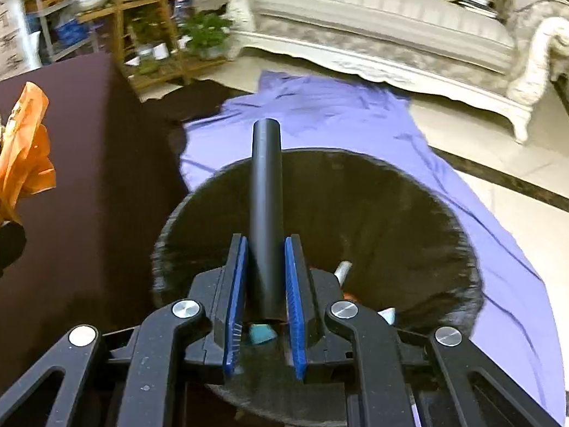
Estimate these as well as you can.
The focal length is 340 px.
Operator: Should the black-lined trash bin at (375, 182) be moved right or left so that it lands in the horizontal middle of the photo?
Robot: left
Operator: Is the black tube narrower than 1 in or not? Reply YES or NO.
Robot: YES
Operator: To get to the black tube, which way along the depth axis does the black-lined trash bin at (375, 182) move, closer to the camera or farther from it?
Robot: closer
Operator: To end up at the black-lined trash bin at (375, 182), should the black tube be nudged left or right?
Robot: right
